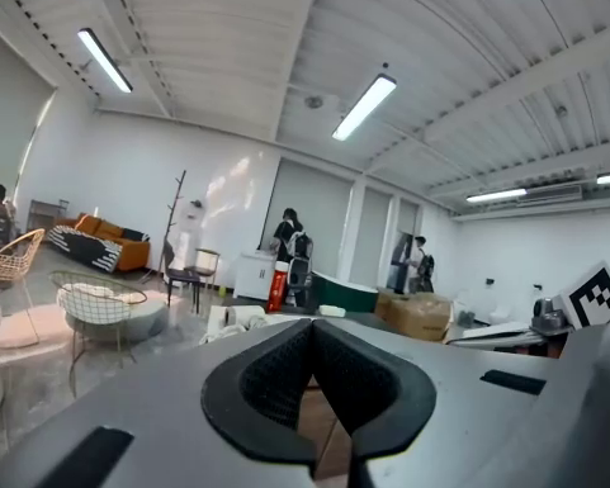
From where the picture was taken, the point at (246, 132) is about 3.0 meters away.
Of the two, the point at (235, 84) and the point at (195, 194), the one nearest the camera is the point at (235, 84).
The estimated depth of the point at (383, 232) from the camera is 4.0 meters.
